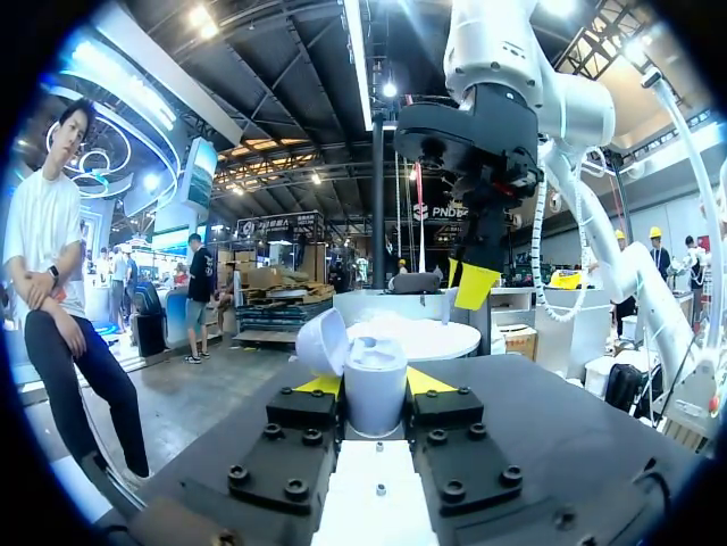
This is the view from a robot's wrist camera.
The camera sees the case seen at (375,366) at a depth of 85 millimetres.
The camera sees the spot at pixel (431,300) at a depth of 1427 millimetres.
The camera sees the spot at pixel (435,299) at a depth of 1428 millimetres.
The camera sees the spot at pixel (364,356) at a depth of 90 millimetres.
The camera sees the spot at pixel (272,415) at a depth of 67 millimetres.
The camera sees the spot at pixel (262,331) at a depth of 2912 millimetres.
